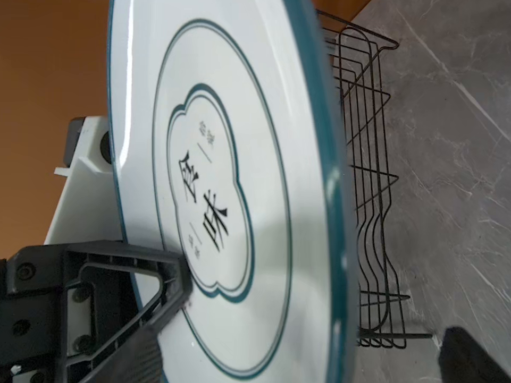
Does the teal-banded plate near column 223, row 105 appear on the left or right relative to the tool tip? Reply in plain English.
To bring the tool in line with the teal-banded plate near column 223, row 105, nudge it left.
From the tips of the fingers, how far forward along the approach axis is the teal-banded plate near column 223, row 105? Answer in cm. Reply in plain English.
Ignoring sideways offset, the teal-banded plate near column 223, row 105 is ahead of the fingertips along the approach axis by 4.4 centimetres.
